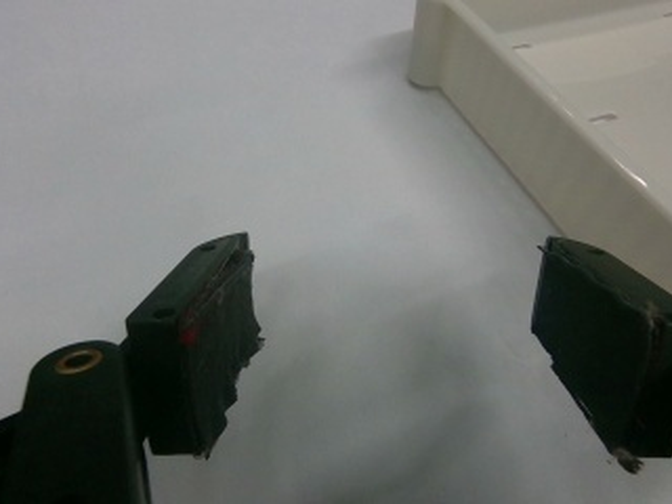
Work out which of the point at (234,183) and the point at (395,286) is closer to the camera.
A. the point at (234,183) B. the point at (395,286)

B. the point at (395,286)

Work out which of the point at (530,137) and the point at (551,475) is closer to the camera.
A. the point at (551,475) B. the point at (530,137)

A. the point at (551,475)

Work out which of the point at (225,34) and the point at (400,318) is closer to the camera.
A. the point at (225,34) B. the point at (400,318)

B. the point at (400,318)

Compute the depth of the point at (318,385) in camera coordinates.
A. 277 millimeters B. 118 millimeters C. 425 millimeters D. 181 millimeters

B. 118 millimeters

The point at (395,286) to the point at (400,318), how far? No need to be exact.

10 millimeters

